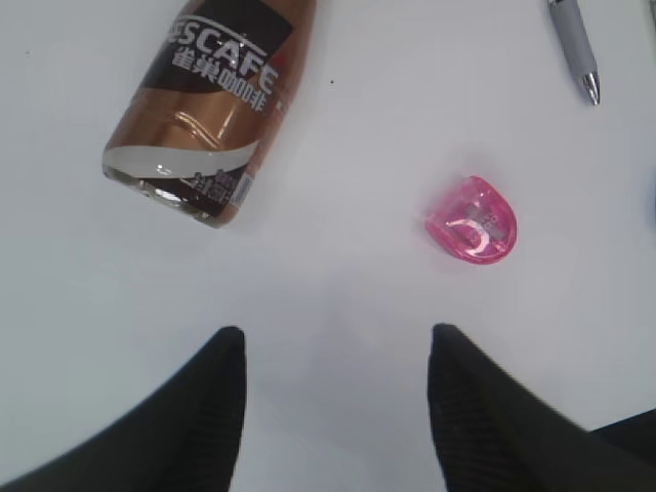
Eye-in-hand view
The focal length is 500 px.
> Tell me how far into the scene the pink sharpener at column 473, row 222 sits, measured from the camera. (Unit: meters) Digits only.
0.247
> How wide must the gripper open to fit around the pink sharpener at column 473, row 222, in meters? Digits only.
0.041
